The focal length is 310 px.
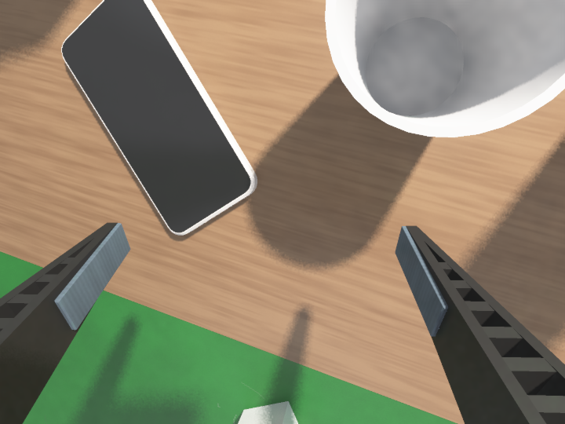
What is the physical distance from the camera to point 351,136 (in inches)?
6.71

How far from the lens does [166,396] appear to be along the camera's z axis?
23.6 centimetres

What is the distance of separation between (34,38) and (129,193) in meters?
0.119

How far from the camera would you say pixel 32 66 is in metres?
0.208

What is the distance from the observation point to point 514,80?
104 mm

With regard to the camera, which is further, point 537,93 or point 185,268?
point 185,268

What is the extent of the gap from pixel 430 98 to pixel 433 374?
16.0cm

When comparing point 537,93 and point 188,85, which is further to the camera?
point 188,85

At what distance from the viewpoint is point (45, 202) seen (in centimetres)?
22.7

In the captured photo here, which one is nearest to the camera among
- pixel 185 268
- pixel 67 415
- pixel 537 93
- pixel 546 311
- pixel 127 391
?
pixel 537 93

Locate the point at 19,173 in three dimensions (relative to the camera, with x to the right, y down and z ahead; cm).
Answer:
(-19.6, -2.8, 22.8)

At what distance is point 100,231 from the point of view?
10.1cm

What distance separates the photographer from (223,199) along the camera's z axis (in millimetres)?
186

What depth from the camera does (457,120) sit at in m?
0.105

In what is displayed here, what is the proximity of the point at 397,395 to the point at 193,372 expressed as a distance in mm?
142

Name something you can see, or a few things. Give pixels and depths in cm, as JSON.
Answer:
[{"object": "phone", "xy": [158, 113], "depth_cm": 18.5}, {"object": "cup", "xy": [449, 60], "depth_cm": 15.0}]

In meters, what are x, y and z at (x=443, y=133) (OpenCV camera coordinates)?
(0.048, -0.023, 0.091)

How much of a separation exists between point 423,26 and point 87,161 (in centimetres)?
22.1
